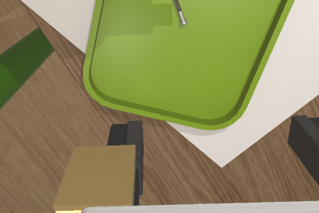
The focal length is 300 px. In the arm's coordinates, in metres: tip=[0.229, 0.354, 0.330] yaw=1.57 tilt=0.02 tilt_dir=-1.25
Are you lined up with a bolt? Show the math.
Bolt: at (180, 11)
Where the gripper would land: (175, 15)
Offset right in the picture ≈ 0.006 m
Offset up in the picture ≈ 0.007 m
Picture right, in the arm's axes = (cos(yaw), sin(yaw)) = (cos(1.57), sin(1.57)) = (0.001, 1.000)
Picture up, in the arm's axes = (-sin(yaw), cos(yaw)) = (-1.000, 0.001)
Move = offset right × picture right + offset up × picture up = 0.006 × (0.001, 1.000) + 0.007 × (-1.000, 0.001) = (-0.007, 0.006) m
Goal = tip + move = (0.229, 0.354) + (-0.007, 0.006) = (0.222, 0.360) m
Distance to move = √((-0.007)² + 0.006²) = 0.009 m
Lined up (within 0.02 m)? 0.009 < 0.02, so yes
